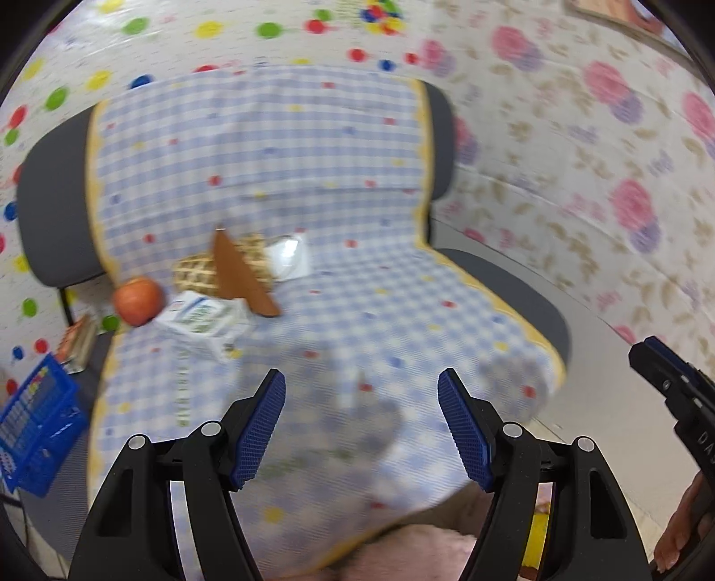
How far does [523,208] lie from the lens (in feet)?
1.835

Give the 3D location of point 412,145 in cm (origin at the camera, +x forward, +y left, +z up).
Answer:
(43.6, -9.7, 28.8)

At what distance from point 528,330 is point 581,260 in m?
0.338

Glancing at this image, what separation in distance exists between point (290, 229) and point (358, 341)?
8.96 inches

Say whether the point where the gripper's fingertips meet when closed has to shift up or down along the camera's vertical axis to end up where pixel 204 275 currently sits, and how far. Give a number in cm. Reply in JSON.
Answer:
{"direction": "up", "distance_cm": 7.2}

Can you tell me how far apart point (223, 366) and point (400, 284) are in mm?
277

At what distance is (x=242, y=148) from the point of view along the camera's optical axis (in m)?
0.317

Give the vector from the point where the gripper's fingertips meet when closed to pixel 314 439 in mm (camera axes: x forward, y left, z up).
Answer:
(71, 36, -74)

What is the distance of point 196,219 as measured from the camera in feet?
1.077

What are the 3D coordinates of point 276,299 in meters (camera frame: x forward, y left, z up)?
(0.366, 0.113, 0.007)

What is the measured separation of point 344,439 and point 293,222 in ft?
1.095

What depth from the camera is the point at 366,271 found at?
44.7cm

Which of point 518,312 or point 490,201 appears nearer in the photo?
point 518,312

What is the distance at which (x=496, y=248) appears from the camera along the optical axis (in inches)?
26.29

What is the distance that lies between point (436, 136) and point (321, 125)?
0.747ft

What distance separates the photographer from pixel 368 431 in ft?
0.713

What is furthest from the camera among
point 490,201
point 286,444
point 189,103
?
point 490,201

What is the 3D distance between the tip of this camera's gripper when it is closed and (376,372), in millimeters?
147

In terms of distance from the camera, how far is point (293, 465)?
0.179m

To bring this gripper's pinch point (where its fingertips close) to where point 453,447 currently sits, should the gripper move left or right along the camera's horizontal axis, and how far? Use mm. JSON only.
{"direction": "right", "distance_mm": 84}

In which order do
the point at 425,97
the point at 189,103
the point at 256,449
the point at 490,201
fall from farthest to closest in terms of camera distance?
the point at 490,201 → the point at 425,97 → the point at 189,103 → the point at 256,449

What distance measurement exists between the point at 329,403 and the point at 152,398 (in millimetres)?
197

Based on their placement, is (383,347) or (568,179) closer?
(383,347)

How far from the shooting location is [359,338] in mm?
313

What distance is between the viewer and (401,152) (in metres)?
0.434

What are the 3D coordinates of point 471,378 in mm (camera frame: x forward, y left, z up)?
(274, -121, -80)

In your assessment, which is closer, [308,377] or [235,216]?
[308,377]
